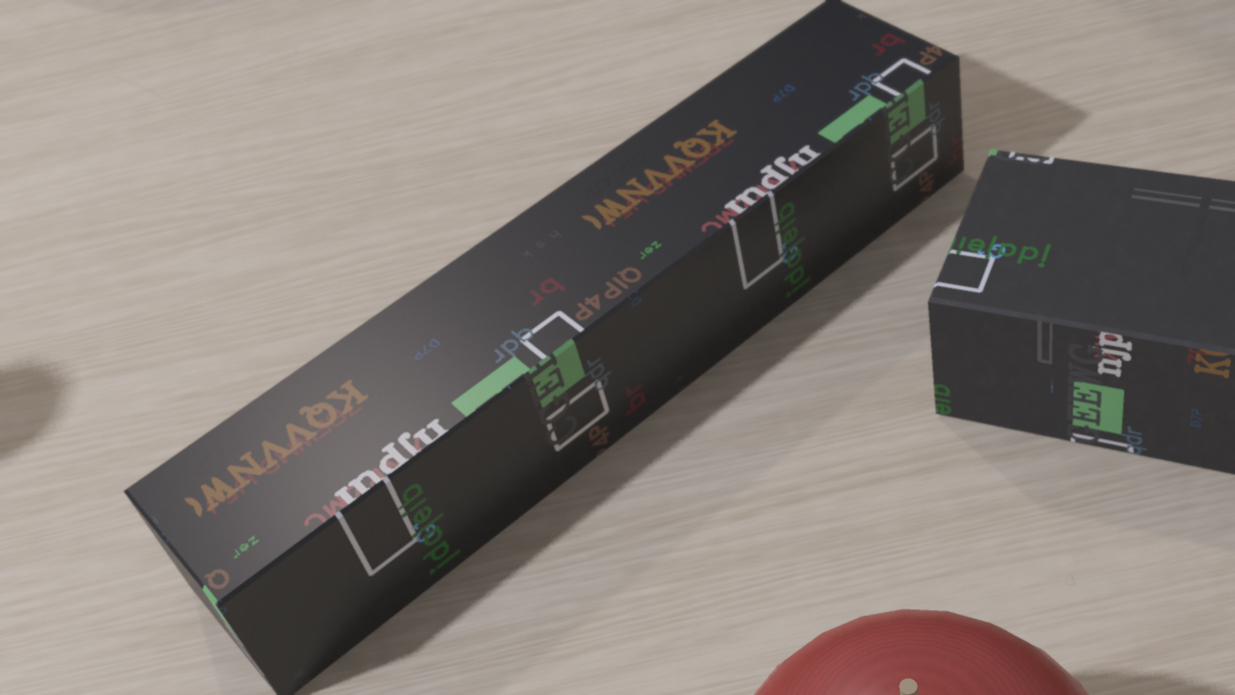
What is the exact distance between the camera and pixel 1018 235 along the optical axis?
1.053 ft

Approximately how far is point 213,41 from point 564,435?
0.233m

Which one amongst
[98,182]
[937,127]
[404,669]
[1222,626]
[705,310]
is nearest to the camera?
[1222,626]

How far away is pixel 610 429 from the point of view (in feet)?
1.144

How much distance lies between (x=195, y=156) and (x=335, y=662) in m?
0.193

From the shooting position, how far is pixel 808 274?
0.369 meters

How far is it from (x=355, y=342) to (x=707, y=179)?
0.087 m

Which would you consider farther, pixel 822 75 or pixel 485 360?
pixel 822 75

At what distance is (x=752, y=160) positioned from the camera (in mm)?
353

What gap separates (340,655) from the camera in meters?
0.327

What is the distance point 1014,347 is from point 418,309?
0.127 metres

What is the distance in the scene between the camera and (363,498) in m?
0.308

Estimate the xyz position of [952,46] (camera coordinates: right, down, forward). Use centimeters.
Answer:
(9.2, -8.3, 42.6)

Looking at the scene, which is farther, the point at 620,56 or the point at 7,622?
the point at 620,56

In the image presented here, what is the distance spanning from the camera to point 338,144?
450 millimetres

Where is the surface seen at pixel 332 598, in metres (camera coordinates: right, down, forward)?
(-0.058, 0.051, 0.316)

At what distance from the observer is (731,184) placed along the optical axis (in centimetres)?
34.9
